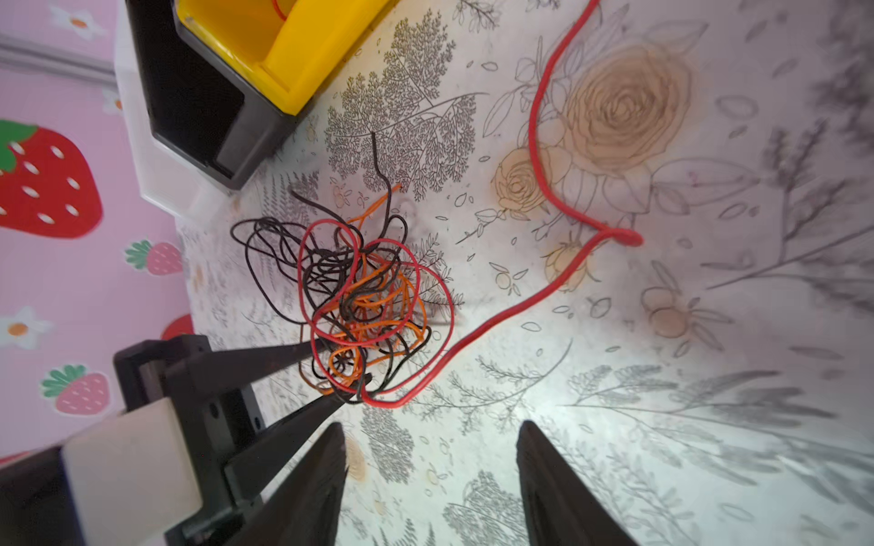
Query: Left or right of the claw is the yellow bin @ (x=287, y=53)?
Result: With respect to the fingers, the yellow bin @ (x=287, y=53) is located on the left.
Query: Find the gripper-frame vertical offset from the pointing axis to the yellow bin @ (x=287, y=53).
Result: The gripper's vertical error to the yellow bin @ (x=287, y=53), expressed in its own frame, is 109 millimeters up.
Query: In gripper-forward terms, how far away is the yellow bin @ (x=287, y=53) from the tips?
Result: The gripper's remaining advance to be level with the yellow bin @ (x=287, y=53) is 140 millimeters.
